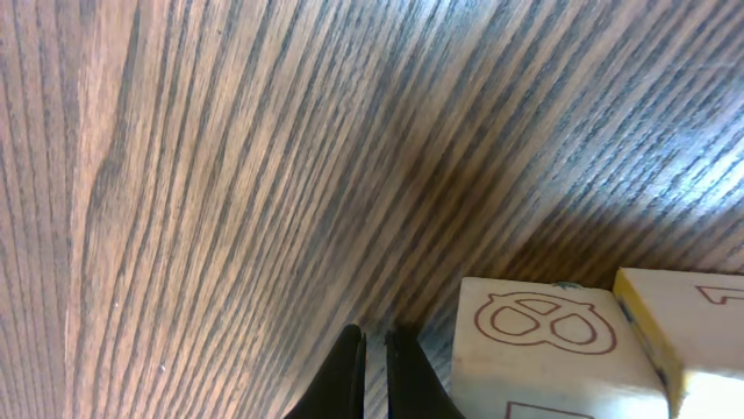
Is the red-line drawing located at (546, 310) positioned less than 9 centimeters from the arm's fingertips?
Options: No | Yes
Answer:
Yes
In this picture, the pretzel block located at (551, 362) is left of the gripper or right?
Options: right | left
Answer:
right
